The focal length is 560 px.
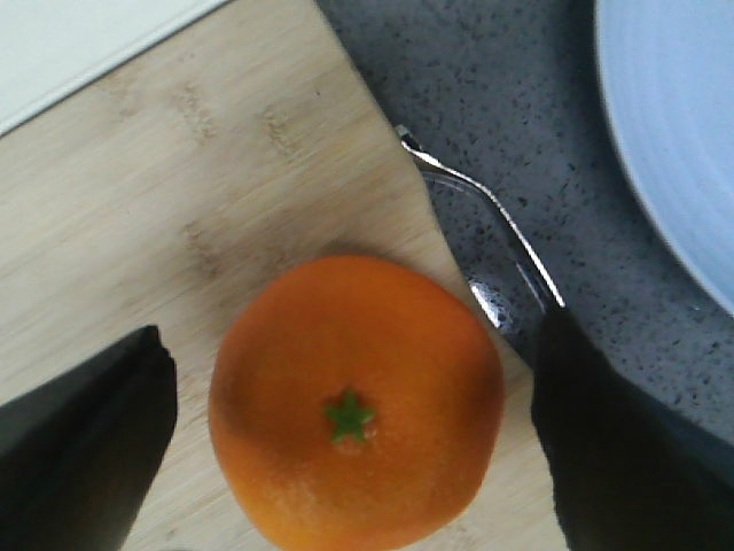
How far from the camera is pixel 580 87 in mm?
193

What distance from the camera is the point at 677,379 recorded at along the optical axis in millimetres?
192

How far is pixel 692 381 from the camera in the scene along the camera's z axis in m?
0.19

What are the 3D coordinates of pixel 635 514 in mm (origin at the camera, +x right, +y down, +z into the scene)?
(36, 35, 76)

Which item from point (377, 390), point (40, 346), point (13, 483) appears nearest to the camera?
point (13, 483)

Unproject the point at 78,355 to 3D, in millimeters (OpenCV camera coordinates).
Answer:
(-89, 32, 175)

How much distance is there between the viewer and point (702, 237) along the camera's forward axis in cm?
18.4

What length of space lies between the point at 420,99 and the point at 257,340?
10.2 cm

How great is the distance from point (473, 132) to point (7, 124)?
0.487ft

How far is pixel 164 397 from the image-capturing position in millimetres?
100

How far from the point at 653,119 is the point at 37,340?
0.21 m

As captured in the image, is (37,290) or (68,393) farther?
(37,290)

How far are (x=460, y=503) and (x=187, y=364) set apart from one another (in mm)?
92

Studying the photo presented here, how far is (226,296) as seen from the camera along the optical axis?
176mm

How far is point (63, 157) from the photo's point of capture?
0.575 ft

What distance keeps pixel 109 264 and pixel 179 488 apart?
2.85 inches

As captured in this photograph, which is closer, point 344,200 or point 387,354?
point 387,354

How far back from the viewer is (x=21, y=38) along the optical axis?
18.9 centimetres

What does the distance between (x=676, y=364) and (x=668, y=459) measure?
0.14 m

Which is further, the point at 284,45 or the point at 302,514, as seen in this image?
the point at 284,45

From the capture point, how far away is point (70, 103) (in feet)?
0.58

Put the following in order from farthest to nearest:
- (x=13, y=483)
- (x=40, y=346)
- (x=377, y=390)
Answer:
1. (x=40, y=346)
2. (x=377, y=390)
3. (x=13, y=483)

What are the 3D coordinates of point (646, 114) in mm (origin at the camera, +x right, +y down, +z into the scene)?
(93, -45, 190)
